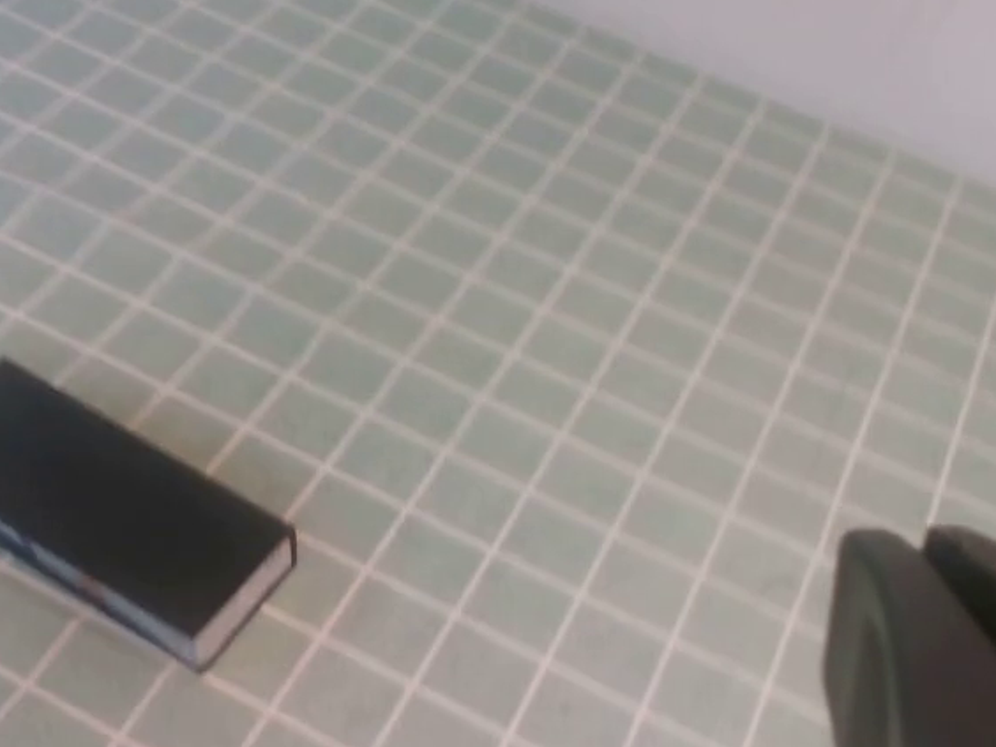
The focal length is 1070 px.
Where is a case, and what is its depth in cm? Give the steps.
Pixel: (103, 502)
Opposite edges: (56, 583), (142, 439)
Size in the image = sqrt((142 - 56)**2 + (583 - 439)**2) = 168 px
True size ~ 7.3 cm
Distance from the camera = focal length * true size / size in the image = 1070 * 7.3 / 168 = 46.5 cm
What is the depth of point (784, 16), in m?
0.723
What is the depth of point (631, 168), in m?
0.714
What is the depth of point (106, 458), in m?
0.493
